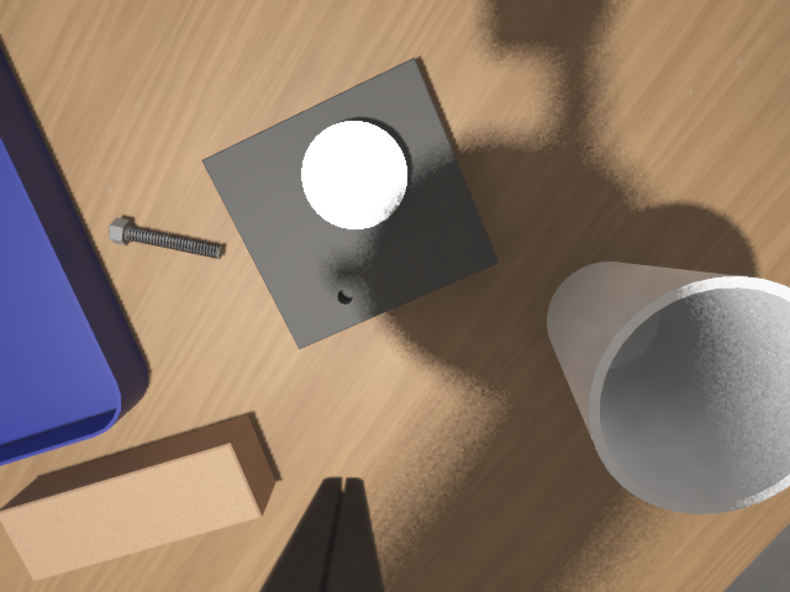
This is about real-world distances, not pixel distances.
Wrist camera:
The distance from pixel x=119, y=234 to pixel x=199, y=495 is 11.1 centimeters.
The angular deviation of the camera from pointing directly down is 13°.
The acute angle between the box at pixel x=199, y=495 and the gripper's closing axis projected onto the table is 19°.
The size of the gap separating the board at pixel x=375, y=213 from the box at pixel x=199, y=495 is 4.5 centimeters.
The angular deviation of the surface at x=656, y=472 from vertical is 8°.
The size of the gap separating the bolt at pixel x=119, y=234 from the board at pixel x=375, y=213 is 1.2 centimeters.
